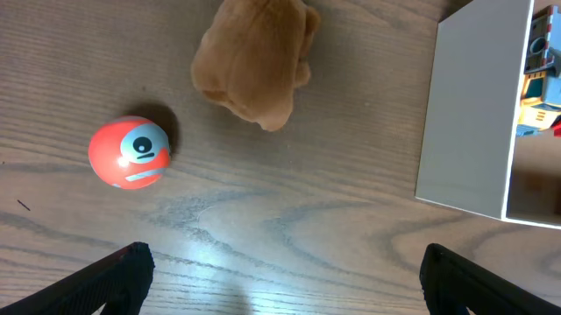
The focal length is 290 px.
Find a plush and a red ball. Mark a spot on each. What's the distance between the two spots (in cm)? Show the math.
Plush: at (253, 58), depth ≈ 19.9 cm
Red ball: at (130, 151), depth ≈ 20.7 cm
Difference across the image ≈ 11.2 cm
Depth difference = 20.7 - 19.9 = 0.8 cm
Distance = √(difference across the image² + depth difference²) = √(11.2² + 0.8²) = 11.2 cm
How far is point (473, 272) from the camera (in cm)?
7.0
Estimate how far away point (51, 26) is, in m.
0.249
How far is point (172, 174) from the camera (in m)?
0.265
